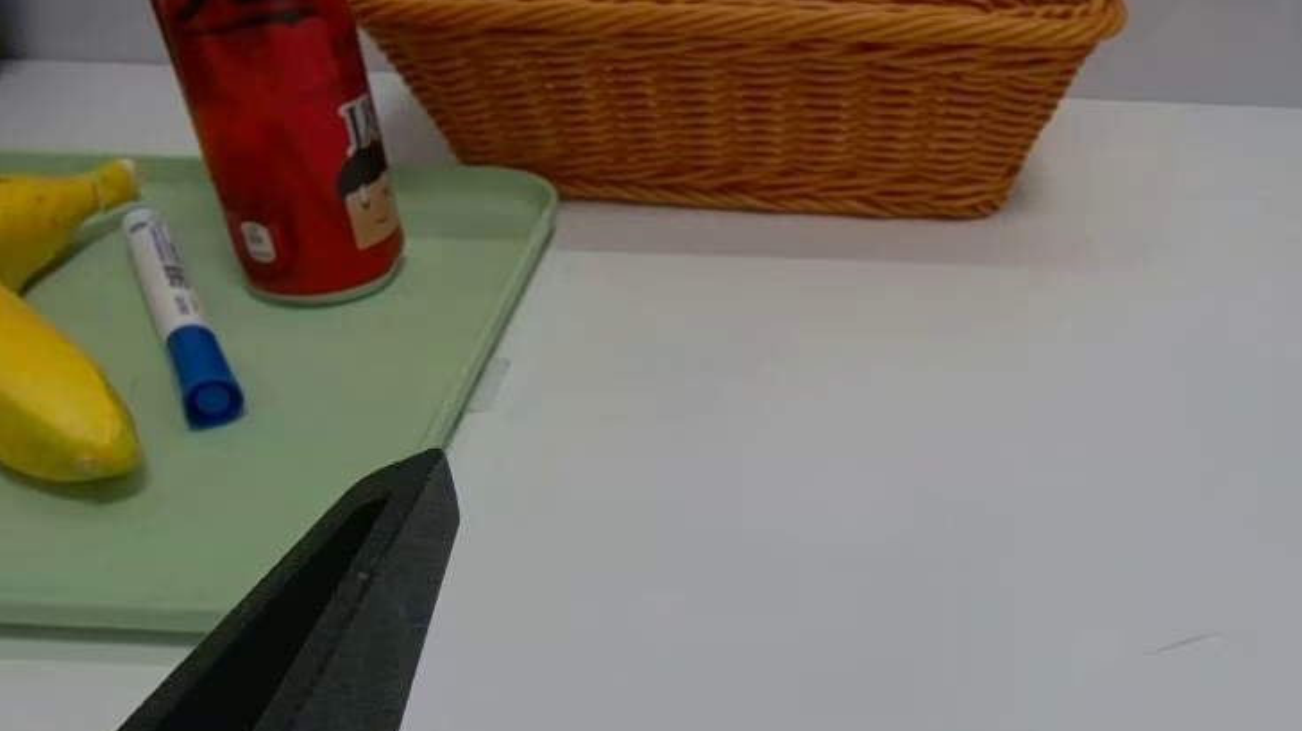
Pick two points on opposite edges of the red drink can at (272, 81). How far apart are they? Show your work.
Physical size ≈ 5.4 cm
Edges: (186, 103), (361, 59)
Size in the image = √((361 − 186)² + (103 − 59)²) = 180 px
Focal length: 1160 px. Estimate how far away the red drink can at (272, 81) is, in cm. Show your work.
Distance = focal length × physical size ÷ size in the image = 1160 × 5.4 ÷ 180 = 34.8 cm
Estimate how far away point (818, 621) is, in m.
0.284
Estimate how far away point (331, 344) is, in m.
0.378
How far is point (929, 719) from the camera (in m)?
0.260
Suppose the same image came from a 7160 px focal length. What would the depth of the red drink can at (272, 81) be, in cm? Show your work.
Distance = focal length × physical size ÷ size in the image = 7160 × 5.4 ÷ 180 = 214.8 cm
